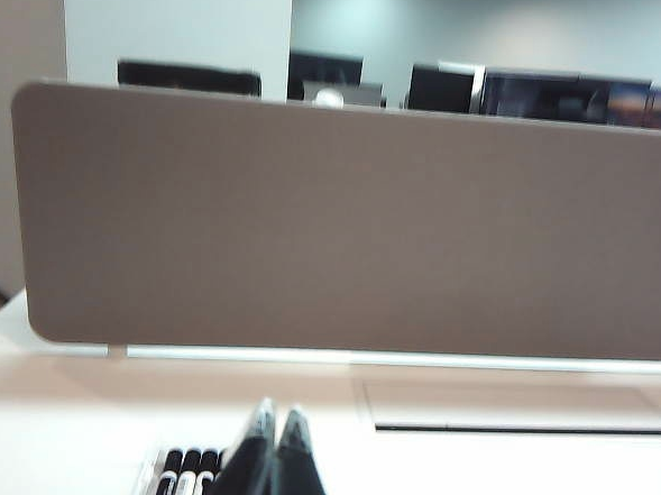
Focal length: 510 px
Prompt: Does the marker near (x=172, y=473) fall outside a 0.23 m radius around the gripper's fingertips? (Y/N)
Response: Y

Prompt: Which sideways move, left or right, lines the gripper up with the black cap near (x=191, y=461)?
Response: left

